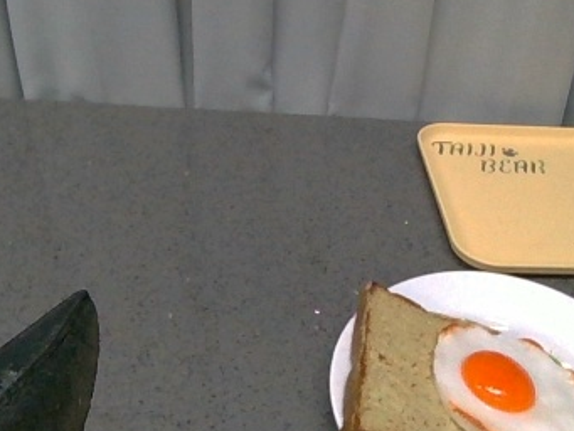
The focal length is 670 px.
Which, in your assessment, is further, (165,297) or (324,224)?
(324,224)

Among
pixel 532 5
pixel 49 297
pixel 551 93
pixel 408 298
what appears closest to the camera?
pixel 408 298

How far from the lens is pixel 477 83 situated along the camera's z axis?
0.691 meters

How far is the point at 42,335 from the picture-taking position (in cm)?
8.6

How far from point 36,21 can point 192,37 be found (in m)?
0.160

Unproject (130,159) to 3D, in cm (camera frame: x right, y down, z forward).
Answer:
(-14.8, -5.4, 64.2)

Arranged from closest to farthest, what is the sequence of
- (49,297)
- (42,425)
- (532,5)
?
(42,425)
(49,297)
(532,5)

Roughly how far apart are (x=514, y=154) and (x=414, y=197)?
14.6cm

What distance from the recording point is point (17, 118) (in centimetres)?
70.3

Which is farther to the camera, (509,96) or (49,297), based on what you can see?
(509,96)

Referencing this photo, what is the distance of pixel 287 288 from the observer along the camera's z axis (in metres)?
0.496

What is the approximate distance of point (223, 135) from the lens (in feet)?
2.260

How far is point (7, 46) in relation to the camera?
712 mm

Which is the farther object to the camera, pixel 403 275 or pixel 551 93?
pixel 551 93

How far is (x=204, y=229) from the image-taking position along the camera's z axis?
0.553 meters

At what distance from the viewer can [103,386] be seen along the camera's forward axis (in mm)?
416

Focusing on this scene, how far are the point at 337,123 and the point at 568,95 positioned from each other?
253 mm

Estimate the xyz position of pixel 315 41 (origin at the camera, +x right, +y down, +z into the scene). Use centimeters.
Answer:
(3.0, -17.8, 68.1)

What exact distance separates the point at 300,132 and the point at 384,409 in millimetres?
396

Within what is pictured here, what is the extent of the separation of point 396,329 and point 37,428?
339 millimetres

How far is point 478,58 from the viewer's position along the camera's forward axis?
67.5 centimetres

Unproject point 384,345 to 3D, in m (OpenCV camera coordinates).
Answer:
(0.057, 0.075, 0.391)

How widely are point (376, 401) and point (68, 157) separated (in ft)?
1.344
